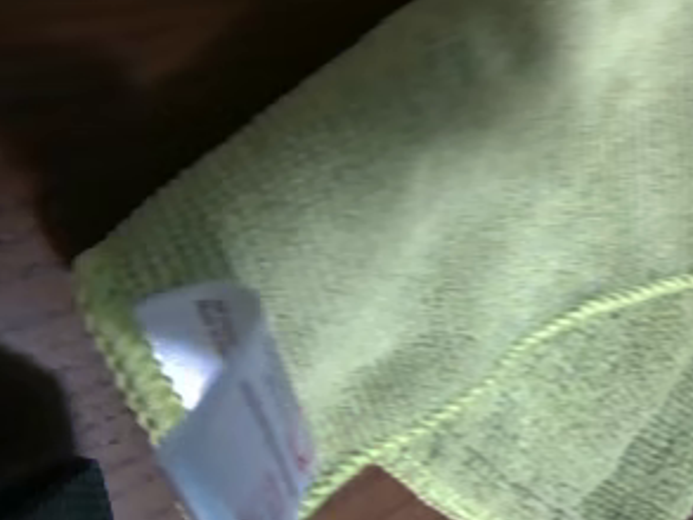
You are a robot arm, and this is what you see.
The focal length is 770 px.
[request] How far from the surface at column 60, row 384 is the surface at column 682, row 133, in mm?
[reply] ~114 mm
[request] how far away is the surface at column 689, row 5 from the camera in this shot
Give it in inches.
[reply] ~5.1 in
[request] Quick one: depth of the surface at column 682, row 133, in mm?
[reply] ~140 mm
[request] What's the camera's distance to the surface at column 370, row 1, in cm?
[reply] ~11.3 cm
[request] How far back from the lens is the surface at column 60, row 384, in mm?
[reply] ~105 mm
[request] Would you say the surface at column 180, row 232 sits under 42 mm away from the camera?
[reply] nope
